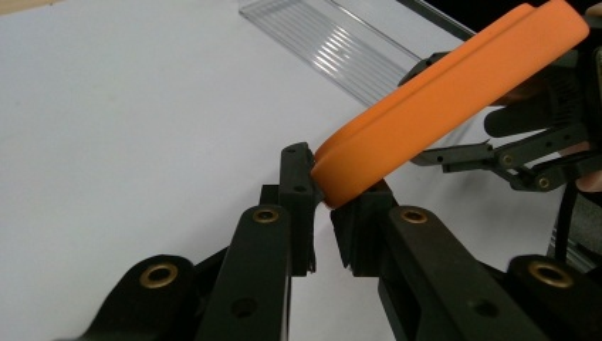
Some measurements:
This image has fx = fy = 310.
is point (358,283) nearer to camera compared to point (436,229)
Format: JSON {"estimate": false}
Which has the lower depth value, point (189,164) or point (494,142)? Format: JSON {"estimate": "point (189,164)"}
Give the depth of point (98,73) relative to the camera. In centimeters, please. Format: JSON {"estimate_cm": 27.1}
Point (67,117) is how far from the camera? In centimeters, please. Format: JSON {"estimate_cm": 24.0}
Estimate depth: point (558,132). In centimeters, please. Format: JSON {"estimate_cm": 16.6}
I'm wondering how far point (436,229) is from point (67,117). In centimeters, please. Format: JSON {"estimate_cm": 27.9}
